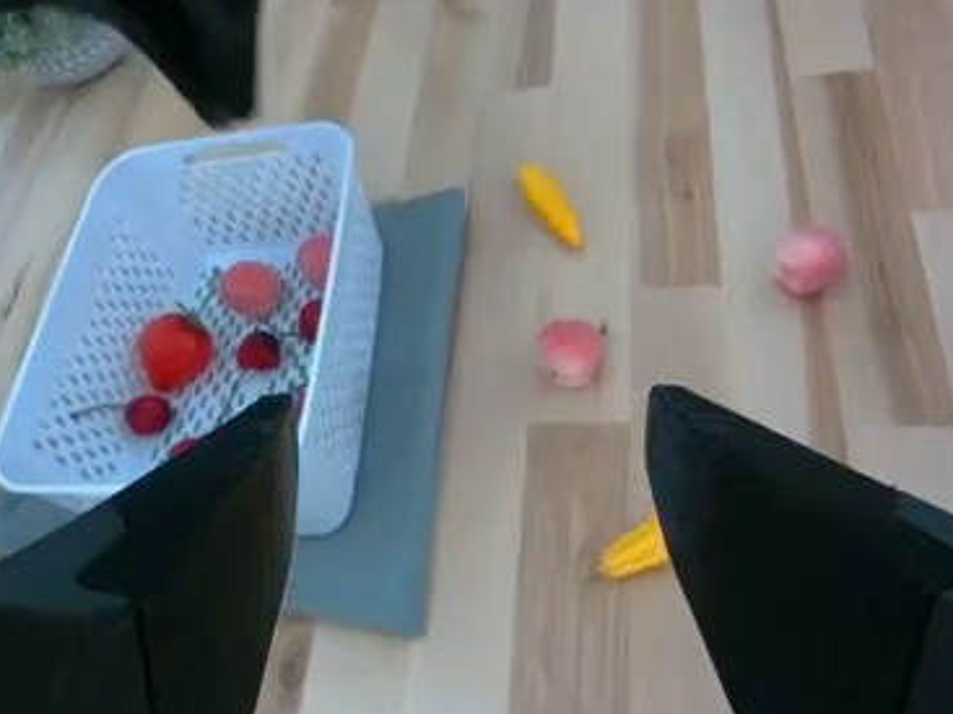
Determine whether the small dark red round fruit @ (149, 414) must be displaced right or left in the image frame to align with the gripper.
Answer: right
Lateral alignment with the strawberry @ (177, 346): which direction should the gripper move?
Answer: left
